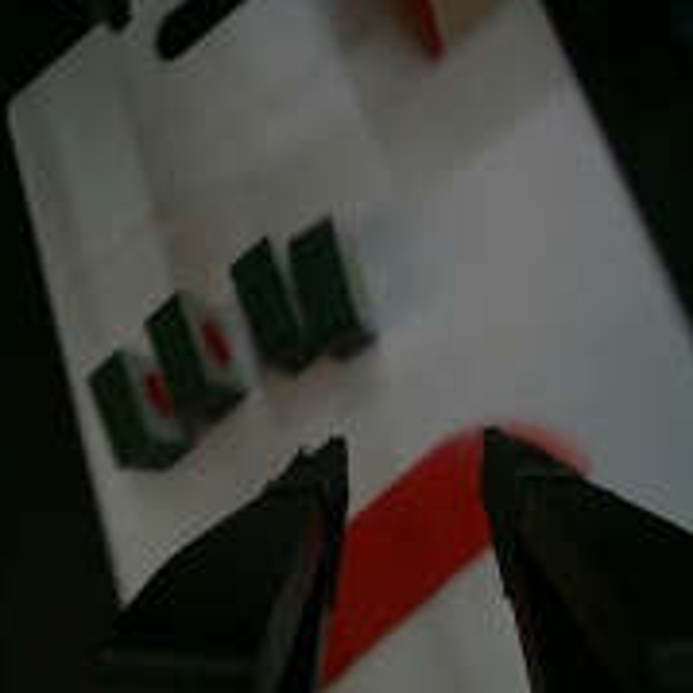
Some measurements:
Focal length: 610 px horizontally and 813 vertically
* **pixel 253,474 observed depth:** 28.8 centimetres
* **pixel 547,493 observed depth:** 10.4 centimetres
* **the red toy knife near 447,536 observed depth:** 25.7 centimetres
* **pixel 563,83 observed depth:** 26.8 centimetres
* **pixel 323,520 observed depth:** 11.9 centimetres
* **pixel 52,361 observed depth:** 33.3 centimetres
